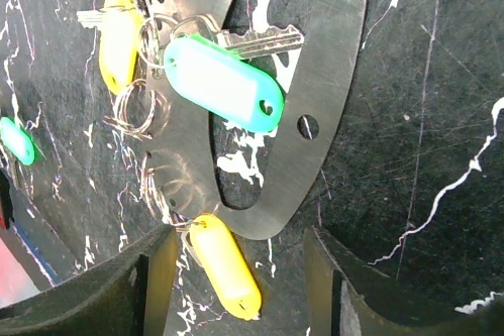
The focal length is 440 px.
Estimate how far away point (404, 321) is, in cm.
6.5
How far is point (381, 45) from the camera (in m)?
0.11
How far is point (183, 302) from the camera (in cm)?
23.7
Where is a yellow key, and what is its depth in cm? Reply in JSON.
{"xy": [225, 268], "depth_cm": 18.7}
